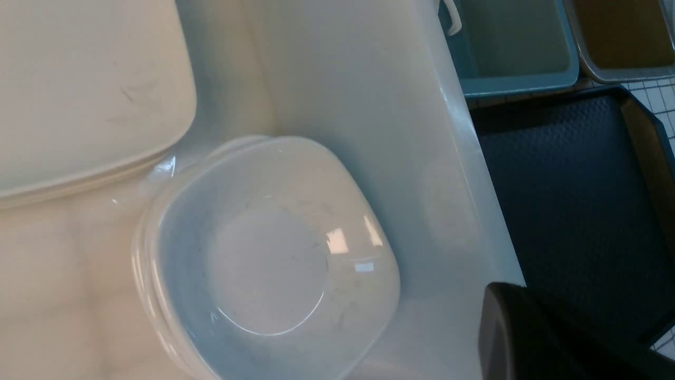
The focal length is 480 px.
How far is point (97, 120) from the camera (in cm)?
25.6
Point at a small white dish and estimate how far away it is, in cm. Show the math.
Location: (270, 269)
Edges: (155, 327), (374, 215)
Span in the image = √((374 − 155)² + (327 − 215)²) = 246 px
Actual span ≈ 13.0 cm
Depth = focal length × actual span ÷ span in the image = 480 × 13.0 ÷ 246 = 25.4 cm
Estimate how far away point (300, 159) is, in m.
0.27
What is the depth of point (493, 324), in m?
0.10
